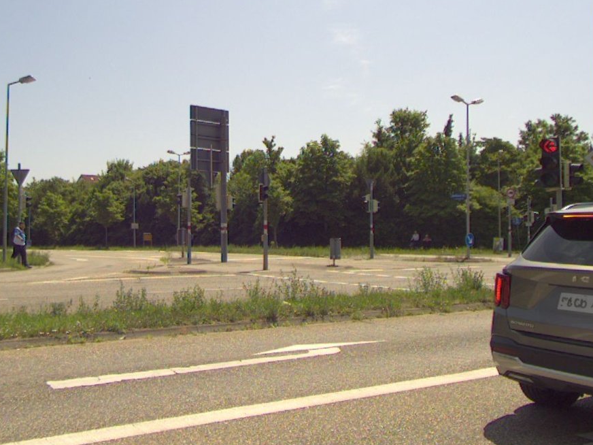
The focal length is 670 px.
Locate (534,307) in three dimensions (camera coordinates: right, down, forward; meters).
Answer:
(1.68, 0.59, 5.19)

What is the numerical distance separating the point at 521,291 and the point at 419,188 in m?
58.3

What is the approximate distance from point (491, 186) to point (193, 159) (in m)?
39.2

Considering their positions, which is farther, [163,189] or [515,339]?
[163,189]

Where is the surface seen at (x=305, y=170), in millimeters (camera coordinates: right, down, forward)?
(671, -4571, 62284)

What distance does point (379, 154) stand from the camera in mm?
64496

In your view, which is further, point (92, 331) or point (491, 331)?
point (92, 331)

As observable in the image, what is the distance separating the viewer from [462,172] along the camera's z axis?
66036 mm

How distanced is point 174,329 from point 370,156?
184 feet

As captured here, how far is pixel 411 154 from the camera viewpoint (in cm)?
6126

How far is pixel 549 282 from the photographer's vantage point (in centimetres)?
515

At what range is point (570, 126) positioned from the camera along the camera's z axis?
233ft

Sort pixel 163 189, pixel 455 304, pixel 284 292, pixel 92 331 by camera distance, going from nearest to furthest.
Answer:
pixel 92 331
pixel 284 292
pixel 455 304
pixel 163 189

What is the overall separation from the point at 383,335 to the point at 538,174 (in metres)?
9.02

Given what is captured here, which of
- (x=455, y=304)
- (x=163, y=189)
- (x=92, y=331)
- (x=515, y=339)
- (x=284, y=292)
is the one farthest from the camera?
(x=163, y=189)

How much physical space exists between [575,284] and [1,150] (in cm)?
4093

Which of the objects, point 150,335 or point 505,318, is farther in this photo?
point 150,335

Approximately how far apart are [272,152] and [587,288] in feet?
220

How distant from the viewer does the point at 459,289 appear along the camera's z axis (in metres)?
13.6

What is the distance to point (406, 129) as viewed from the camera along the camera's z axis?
6564 cm

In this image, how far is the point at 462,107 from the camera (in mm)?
33949

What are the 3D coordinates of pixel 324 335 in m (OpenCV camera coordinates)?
(0.34, 1.44, 9.13)

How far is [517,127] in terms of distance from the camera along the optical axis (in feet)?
236
